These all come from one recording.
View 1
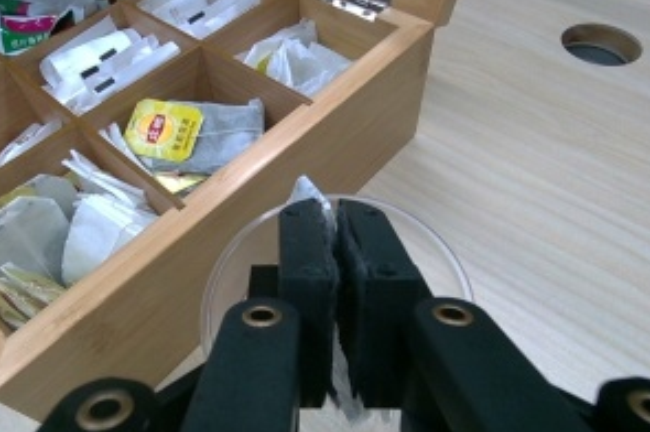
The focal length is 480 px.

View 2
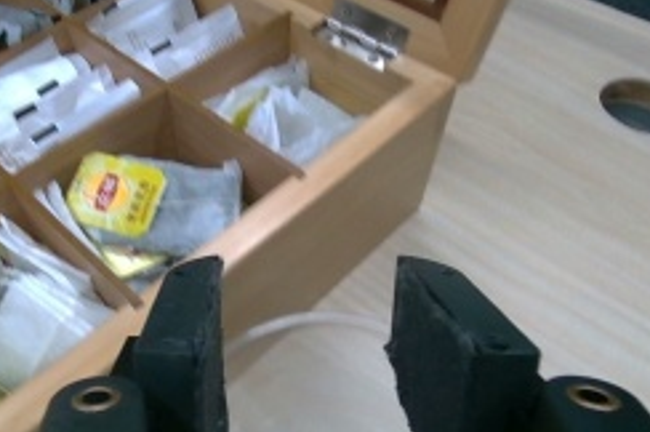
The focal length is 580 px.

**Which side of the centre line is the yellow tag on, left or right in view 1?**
Left.

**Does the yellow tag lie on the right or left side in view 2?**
Left.

